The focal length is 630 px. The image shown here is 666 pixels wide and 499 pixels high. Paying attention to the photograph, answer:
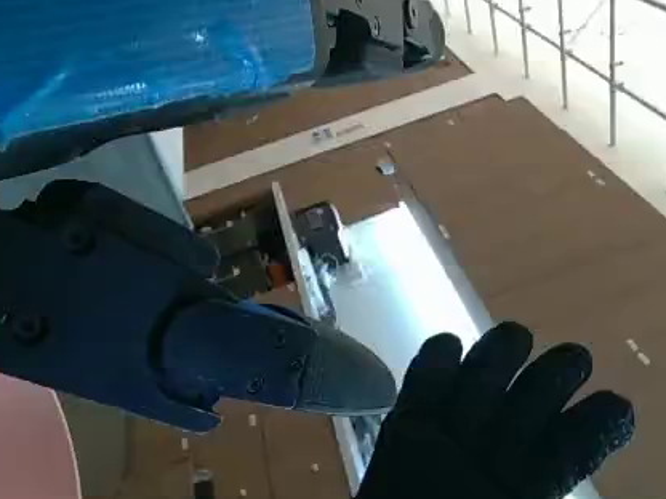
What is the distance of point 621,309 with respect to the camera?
8.190 ft

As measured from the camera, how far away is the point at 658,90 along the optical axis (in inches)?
136.82

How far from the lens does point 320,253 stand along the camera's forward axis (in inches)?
132.04

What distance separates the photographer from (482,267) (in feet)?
9.387

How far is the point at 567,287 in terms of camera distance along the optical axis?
2.646 meters

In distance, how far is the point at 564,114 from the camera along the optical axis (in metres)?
3.822

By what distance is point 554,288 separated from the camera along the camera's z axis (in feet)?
8.742

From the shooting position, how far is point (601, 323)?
2470 millimetres

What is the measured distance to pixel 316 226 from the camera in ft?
11.219
